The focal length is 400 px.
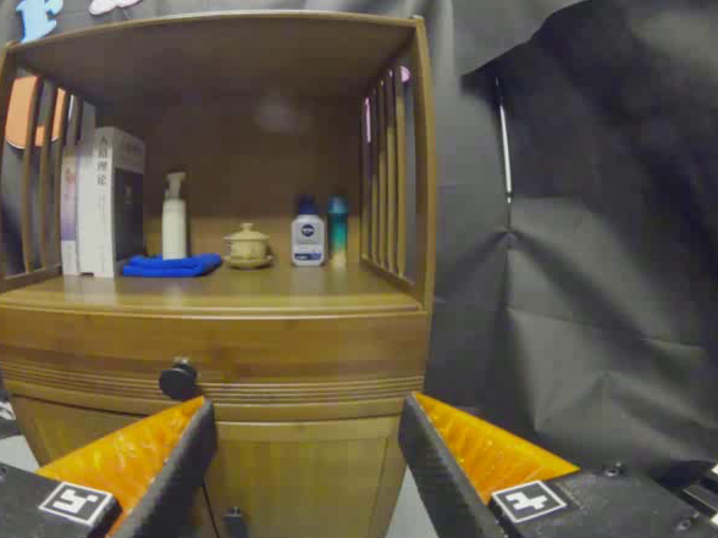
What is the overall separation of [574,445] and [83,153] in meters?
1.163

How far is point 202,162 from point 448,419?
71.1cm

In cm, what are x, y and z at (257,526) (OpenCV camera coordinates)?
(-13.5, 44.4, 46.4)

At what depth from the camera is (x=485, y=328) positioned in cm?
109.5

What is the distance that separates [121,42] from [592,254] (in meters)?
0.999

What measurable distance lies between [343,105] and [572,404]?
88.9 cm

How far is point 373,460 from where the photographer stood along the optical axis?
0.467m

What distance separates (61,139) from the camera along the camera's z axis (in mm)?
489

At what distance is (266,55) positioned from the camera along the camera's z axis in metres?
0.476

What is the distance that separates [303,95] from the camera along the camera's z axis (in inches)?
27.10

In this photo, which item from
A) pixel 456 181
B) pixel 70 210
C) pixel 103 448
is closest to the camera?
pixel 103 448

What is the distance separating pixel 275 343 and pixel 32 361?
1.019ft

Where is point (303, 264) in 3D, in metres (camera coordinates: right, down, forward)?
(-0.101, -0.010, 0.725)

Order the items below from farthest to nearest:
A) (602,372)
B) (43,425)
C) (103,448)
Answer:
(602,372)
(43,425)
(103,448)

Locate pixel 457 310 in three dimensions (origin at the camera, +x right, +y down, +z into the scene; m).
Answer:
(0.278, 0.134, 1.100)

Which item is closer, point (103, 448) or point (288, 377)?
point (103, 448)

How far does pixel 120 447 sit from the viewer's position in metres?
0.096

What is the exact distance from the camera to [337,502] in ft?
1.559

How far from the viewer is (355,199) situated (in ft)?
2.488

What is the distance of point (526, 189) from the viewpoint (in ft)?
3.305

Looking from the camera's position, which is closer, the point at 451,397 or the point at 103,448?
the point at 103,448

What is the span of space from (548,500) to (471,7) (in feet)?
4.072

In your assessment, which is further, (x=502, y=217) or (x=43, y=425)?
(x=502, y=217)
